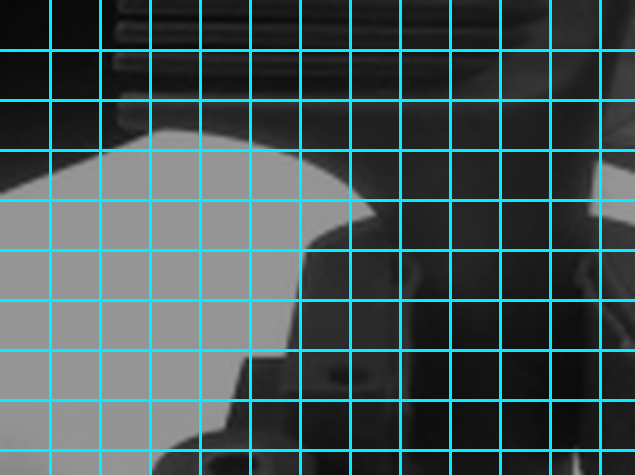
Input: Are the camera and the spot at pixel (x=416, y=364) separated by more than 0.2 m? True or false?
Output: False
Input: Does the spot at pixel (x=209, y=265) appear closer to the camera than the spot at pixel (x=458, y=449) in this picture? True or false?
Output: False
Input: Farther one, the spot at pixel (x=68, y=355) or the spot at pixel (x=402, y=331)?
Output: spot at pixel (x=68, y=355)
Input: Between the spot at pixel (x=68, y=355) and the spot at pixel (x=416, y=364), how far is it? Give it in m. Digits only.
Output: 0.26
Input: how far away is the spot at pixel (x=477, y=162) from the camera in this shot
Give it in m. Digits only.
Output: 0.09
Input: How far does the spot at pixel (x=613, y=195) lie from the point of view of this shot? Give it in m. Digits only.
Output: 0.42
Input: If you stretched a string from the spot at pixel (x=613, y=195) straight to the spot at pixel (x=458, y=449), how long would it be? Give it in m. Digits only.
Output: 0.35
